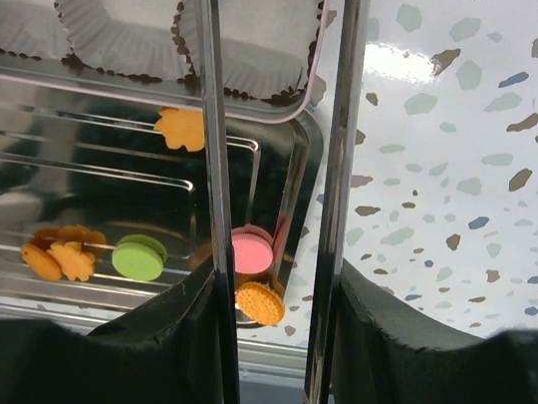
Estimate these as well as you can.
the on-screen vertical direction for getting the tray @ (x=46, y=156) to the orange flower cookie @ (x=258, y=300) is down
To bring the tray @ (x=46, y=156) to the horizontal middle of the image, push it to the right.
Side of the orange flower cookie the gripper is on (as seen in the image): right
